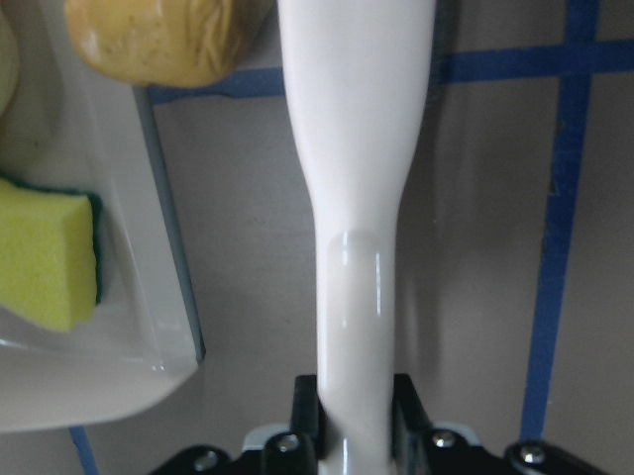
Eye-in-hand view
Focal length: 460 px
What distance is the spot at (217, 309) from the camera at (mm)?
The spot at (217, 309) sits about 211 mm away.
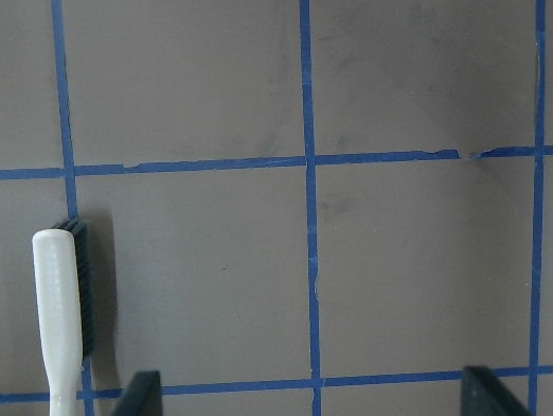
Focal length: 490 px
What distance is the spot at (192, 270) from the camera at (mm)?
The spot at (192, 270) sits about 511 mm away.
